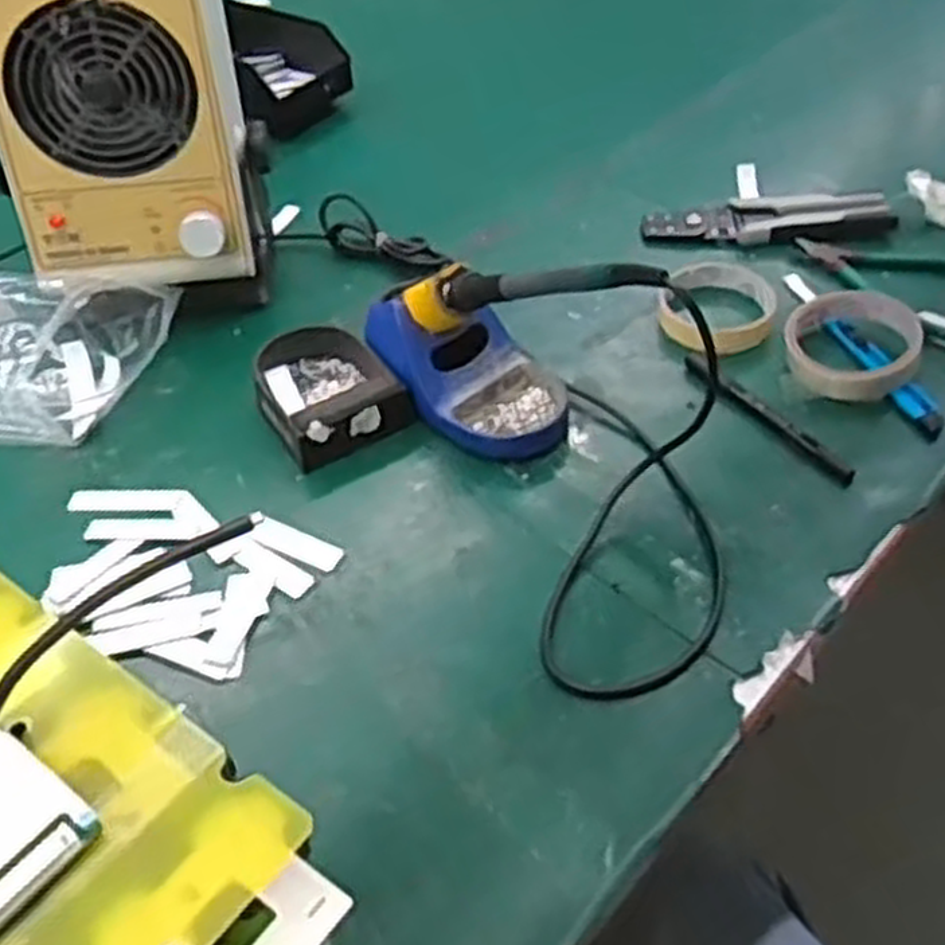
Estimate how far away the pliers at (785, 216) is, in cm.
83.7
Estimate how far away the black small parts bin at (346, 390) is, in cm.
67.4
